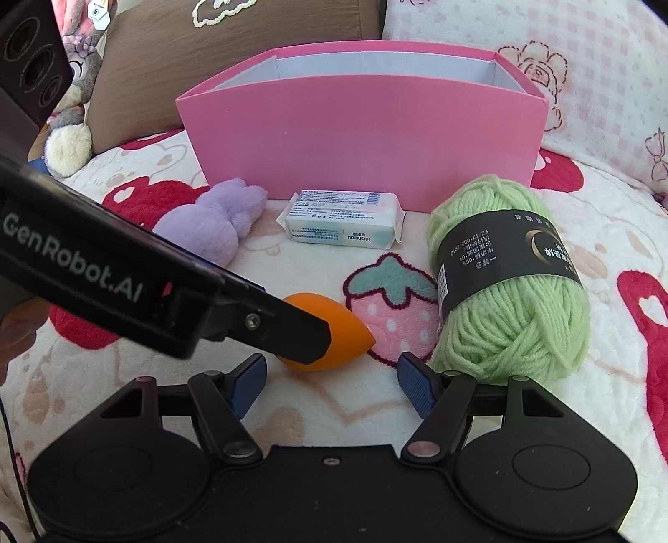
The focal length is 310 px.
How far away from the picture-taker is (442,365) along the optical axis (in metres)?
0.124

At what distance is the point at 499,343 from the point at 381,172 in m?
0.158

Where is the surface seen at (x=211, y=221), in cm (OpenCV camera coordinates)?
(-8.7, -5.0, 21.1)

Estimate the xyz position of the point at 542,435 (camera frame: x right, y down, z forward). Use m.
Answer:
(0.048, 0.033, 0.052)

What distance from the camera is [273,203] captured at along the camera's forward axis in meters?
0.267

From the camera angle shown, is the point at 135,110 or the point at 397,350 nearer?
the point at 397,350

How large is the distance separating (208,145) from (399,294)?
7.92 inches

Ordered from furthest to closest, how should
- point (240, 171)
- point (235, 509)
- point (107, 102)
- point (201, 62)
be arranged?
point (107, 102) > point (201, 62) > point (240, 171) > point (235, 509)

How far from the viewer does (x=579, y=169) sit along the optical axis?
0.262m

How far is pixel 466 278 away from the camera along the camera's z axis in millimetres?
122

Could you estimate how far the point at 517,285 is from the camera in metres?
0.102

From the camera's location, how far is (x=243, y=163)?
0.242m

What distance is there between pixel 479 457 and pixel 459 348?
0.223 feet

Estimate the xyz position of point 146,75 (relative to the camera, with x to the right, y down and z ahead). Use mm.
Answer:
(-322, -375, 376)

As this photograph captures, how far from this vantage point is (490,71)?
260 millimetres

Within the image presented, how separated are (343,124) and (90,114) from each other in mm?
632

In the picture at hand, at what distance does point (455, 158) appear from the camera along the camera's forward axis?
18.8cm

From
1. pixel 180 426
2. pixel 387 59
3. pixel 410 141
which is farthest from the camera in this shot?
pixel 387 59

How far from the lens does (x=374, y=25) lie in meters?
0.306

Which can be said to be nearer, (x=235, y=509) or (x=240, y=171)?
(x=235, y=509)

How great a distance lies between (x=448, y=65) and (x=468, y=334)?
1.105 ft

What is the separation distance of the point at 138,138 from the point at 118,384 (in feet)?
1.721
